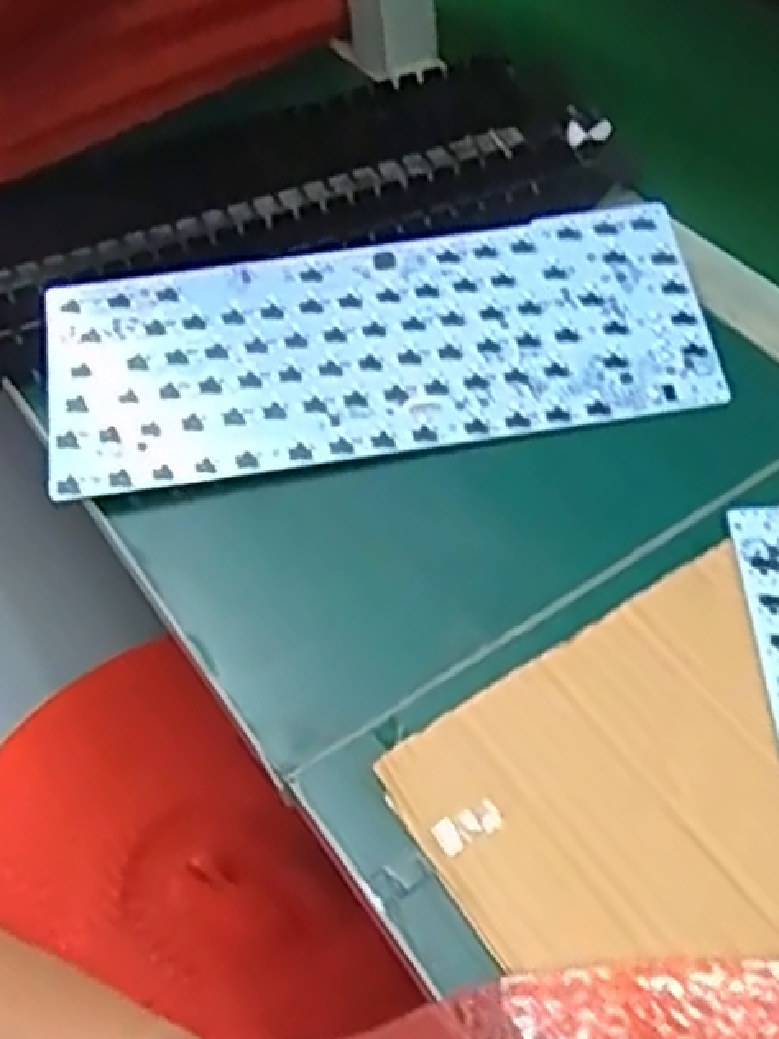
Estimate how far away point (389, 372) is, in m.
0.57
